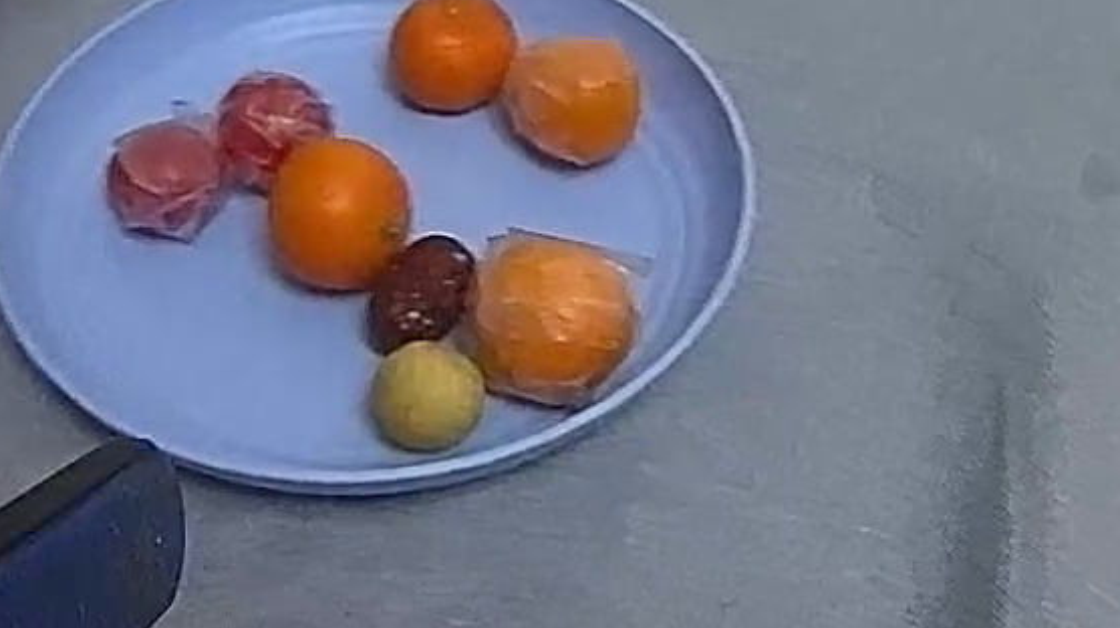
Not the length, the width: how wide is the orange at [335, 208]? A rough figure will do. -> That'd be about 4 centimetres.
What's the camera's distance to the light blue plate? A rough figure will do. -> Close to 36 centimetres.
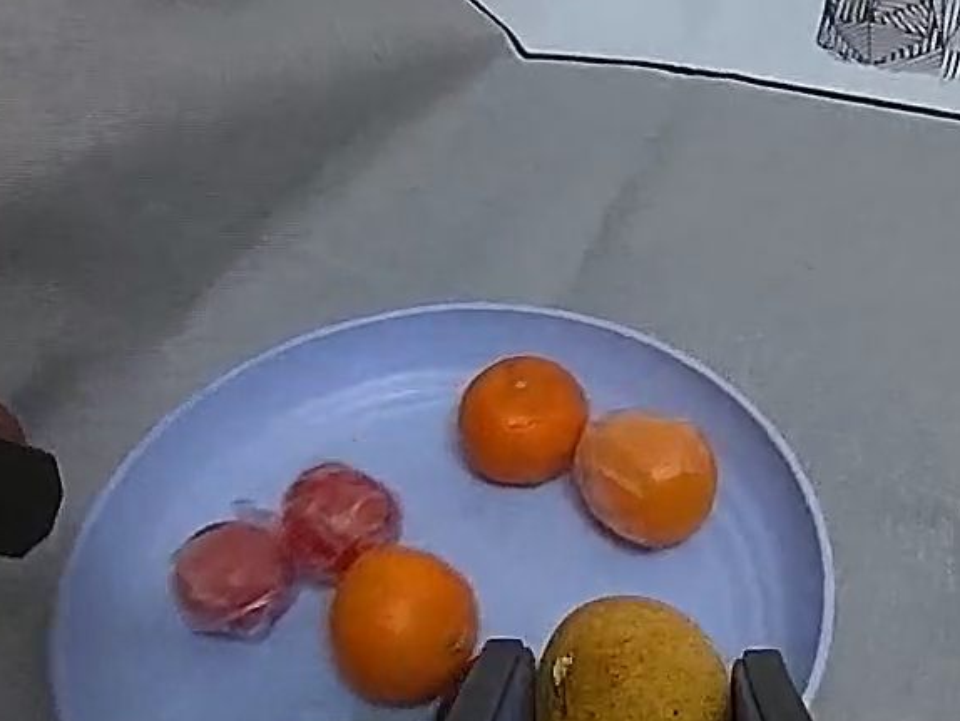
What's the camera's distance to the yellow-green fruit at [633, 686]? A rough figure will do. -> Close to 13 centimetres.
